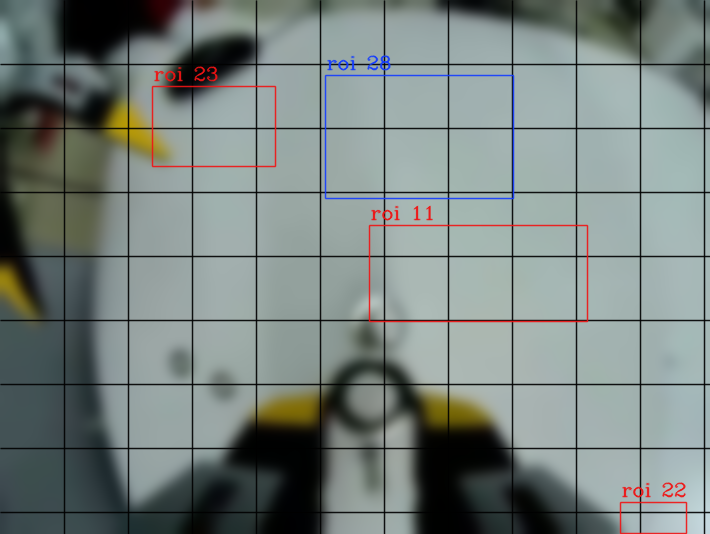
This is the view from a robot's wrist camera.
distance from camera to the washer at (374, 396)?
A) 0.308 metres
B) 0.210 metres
B
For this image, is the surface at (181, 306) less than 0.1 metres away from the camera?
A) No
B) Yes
A
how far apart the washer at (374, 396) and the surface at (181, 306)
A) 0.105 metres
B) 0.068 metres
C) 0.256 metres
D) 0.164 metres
D
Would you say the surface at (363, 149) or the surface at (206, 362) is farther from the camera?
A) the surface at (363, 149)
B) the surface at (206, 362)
A
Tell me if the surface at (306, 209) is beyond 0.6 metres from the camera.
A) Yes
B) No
B
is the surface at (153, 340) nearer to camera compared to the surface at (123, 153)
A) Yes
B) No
A
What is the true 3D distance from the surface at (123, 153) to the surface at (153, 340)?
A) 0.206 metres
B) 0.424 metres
A
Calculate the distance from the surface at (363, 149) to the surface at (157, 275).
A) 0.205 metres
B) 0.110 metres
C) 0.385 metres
A
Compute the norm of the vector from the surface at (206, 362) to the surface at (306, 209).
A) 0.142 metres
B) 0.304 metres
A
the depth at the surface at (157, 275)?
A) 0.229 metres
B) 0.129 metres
A
